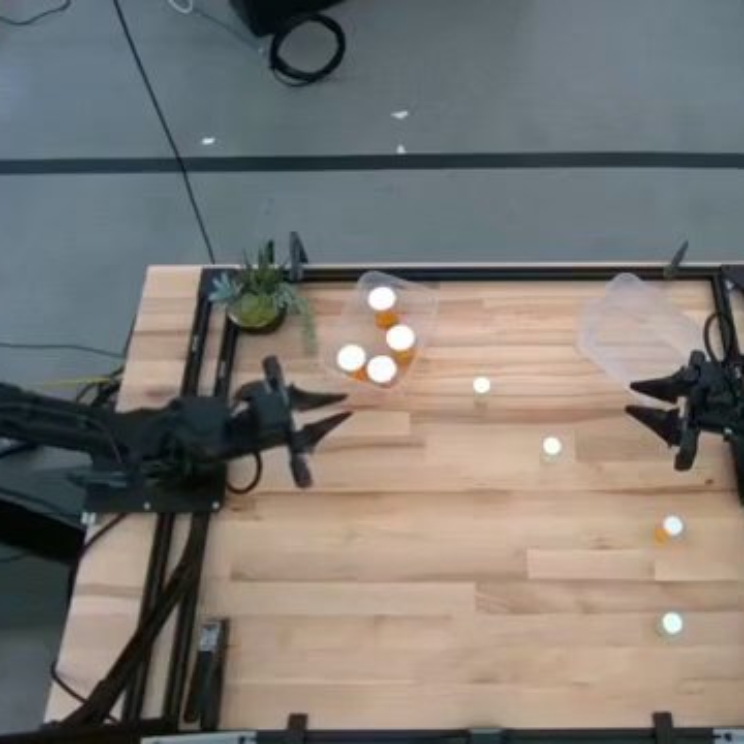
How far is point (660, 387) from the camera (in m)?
0.943
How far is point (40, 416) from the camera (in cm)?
79.7
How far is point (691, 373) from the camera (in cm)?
93.1
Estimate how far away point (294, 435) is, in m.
0.872
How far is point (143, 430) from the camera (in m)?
0.842
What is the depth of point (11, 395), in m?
0.788
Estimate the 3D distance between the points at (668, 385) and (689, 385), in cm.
2.8
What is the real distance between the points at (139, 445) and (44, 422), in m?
0.109
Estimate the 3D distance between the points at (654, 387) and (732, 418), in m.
0.118
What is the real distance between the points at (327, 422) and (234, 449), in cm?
12.3
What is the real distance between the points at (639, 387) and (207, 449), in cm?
59.0
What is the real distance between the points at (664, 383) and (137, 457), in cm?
71.8
